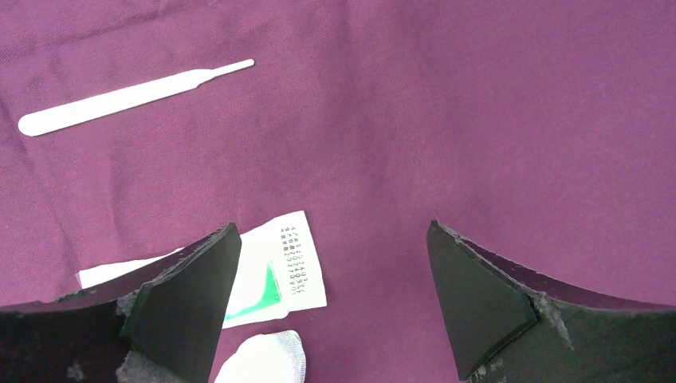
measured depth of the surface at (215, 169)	19 cm
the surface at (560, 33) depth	22 cm
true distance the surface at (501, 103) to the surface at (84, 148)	24 cm
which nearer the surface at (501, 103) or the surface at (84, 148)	the surface at (84, 148)
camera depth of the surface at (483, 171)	22 cm
